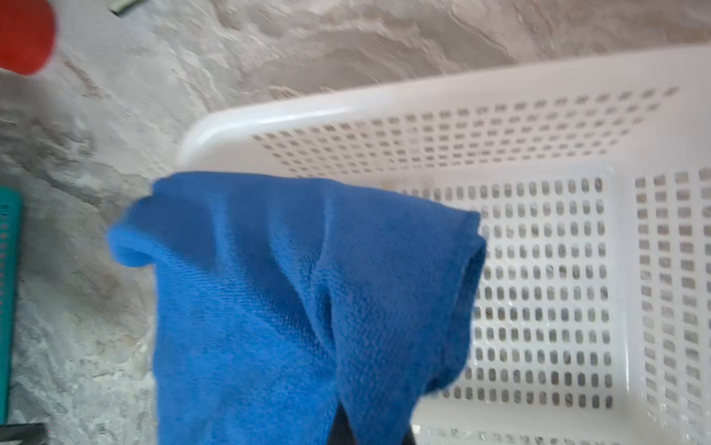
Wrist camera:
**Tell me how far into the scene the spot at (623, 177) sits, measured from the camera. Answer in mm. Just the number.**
219

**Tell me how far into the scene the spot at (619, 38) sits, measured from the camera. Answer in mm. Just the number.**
229

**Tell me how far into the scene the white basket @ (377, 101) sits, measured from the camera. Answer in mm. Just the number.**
171

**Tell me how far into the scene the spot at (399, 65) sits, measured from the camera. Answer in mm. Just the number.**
274

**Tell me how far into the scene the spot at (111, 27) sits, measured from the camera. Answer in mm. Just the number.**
356

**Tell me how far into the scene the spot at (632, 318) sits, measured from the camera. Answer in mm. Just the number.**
222

